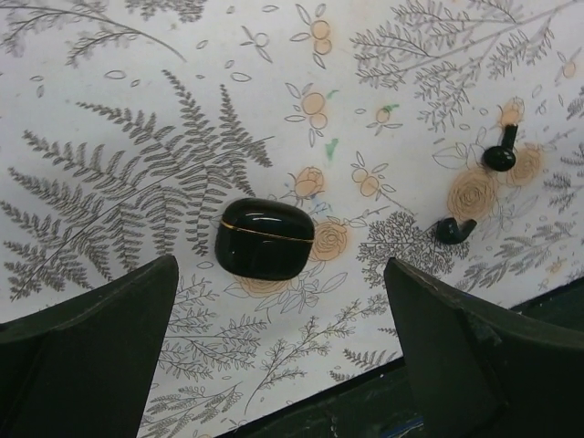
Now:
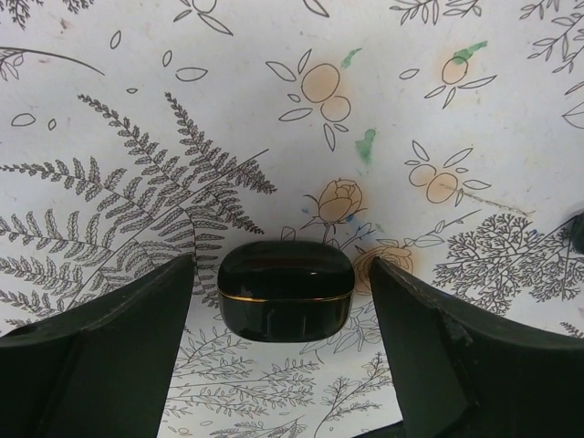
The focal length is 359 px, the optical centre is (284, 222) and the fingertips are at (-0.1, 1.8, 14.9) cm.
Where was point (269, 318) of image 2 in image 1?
[256, 253]
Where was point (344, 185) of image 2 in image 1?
[314, 172]
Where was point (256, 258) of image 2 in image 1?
[254, 205]
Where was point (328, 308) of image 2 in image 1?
[303, 249]
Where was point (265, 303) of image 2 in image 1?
[259, 235]
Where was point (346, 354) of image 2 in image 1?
[289, 315]
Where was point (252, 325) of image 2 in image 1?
[240, 258]
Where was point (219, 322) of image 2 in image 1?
[200, 270]
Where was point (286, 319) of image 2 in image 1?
[268, 256]
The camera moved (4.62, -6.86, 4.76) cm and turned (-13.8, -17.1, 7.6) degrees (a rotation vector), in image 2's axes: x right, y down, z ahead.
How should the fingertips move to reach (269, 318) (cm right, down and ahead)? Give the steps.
In image 1: (256, 253)
Lens distortion: small
With the camera's turn undone = (256, 253) rotated by (13.8, 17.1, -7.6) degrees = (364, 162)
Parallax in y = 162 − 318 = -156 px
Pixels from centre = 162 − 222 = -60 px
Depth = (focal length × move down − pixels from centre × move ahead) ÷ parallax = (359 × (-6.86) − (-60) × 4.76) ÷ (-156) = (-2462.74 − (-285.6)) ÷ (-156) = -2177.14 ÷ (-156) = 14.0 cm
Right of the camera = (x − centre x) × depth ÷ focal length = (269 − 284) × 14.0 ÷ 359 = -0.6 cm
Down from the camera = (y − centre y) × depth ÷ focal length = (318 − 222) × 14.0 ÷ 359 = 3.7 cm
Offset = (right, down, depth) − fingertips = (-0.6, 3.7, 14.0) − (-0.1, 1.8, 14.9) = (-0.5, 1.9, -0.9) cm
If I closed now, would that point be between the fingertips? yes
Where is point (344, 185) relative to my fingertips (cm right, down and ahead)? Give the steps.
In image 1: (314, 172)
Lens distortion: small
With the camera's turn undone = (314, 172) rotated by (13.8, 17.1, -7.6) degrees = (420, 59)
Parallax in y = 59 − 185 = -126 px
Pixels from centre = 59 − 222 = -163 px
Depth = (focal length × move down − pixels from centre × move ahead) ÷ parallax = (359 × (-6.86) − (-163) × 4.76) ÷ (-126) = (-2462.74 − (-775.88)) ÷ (-126) = -1686.86 ÷ (-126) = 13.4 cm
Right of the camera = (x − centre x) × depth ÷ focal length = (344 − 284) × 13.4 ÷ 359 = 2.2 cm
Down from the camera = (y − centre y) × depth ÷ focal length = (185 − 222) × 13.4 ÷ 359 = -1.4 cm
Offset = (right, down, depth) − fingertips = (2.2, -1.4, 13.4) − (-0.1, 1.8, 14.9) = (2.3, -3.2, -1.5) cm
If I closed now, would that point be between the fingertips? no
